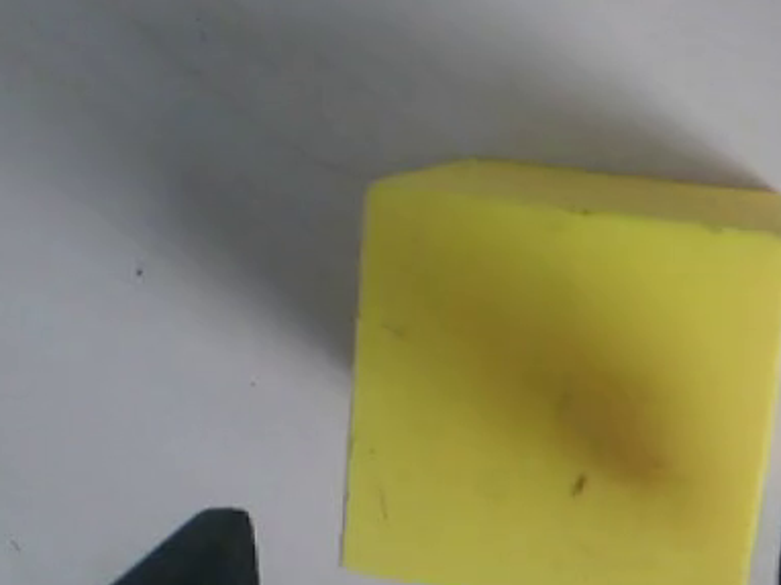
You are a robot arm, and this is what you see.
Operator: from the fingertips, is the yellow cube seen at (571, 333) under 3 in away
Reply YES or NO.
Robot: YES
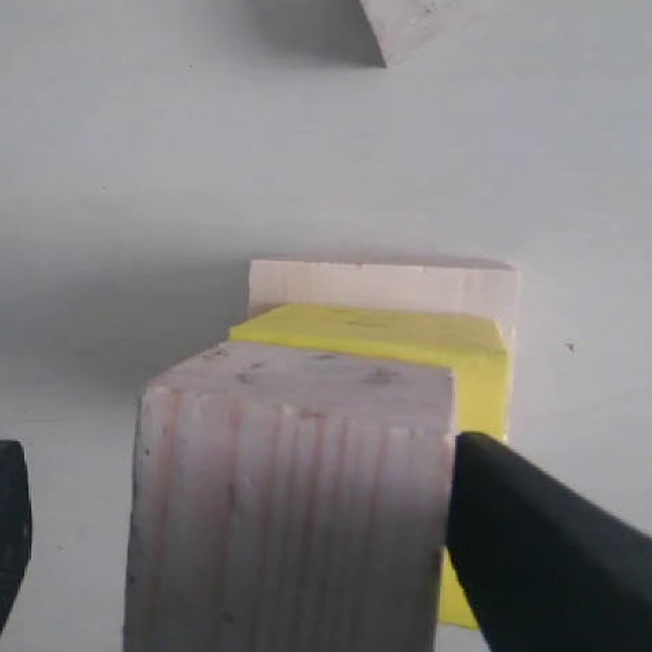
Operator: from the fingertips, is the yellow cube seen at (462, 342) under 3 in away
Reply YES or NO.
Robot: YES
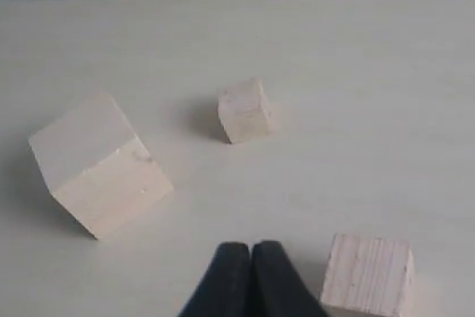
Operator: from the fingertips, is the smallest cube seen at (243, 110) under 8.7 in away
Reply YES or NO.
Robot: NO
